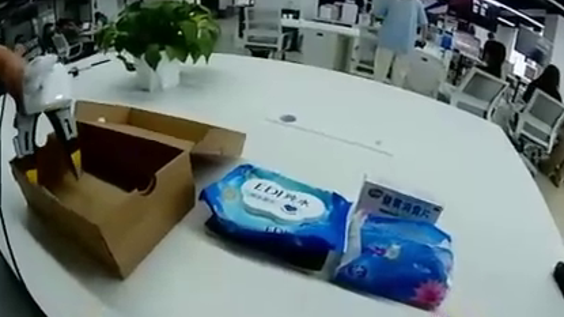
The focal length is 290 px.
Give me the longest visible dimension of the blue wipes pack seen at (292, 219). I make the blue wipes pack seen at (292, 219) about 17.7 centimeters.
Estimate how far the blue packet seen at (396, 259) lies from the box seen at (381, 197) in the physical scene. ~10.8 centimeters
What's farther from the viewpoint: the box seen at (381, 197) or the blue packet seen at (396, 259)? I'd go with the box.
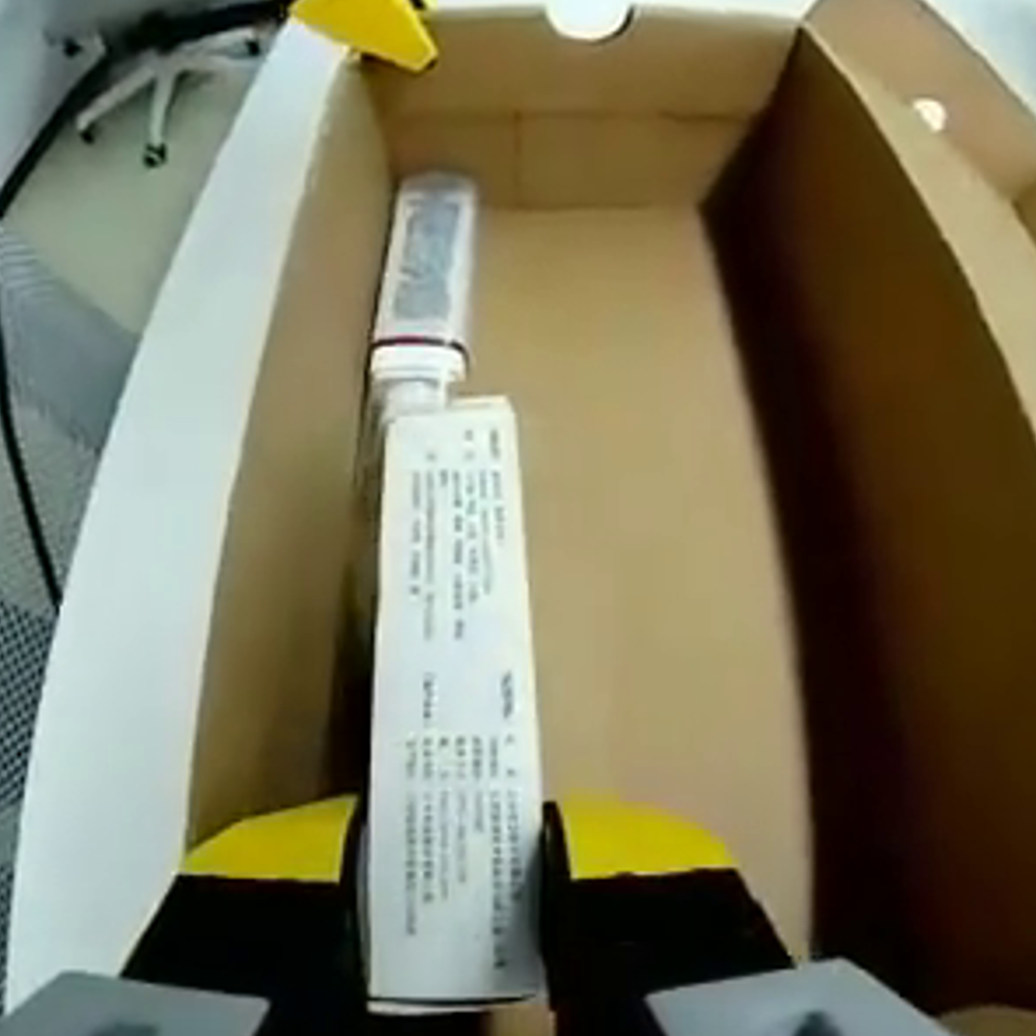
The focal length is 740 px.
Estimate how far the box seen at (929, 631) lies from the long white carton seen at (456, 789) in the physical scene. ~11.8 centimeters
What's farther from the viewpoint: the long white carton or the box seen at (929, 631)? I'd go with the box.
